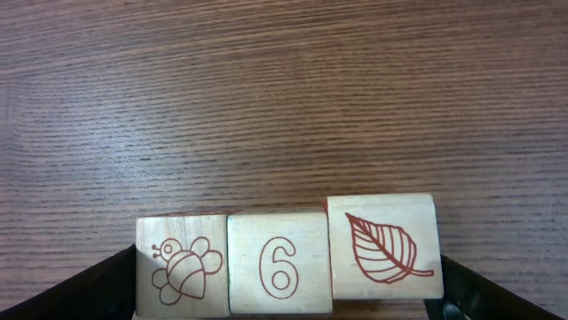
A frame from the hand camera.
In this wrist-cam shot, is the bee cube @ column 182, row 281 right of the fingers? no
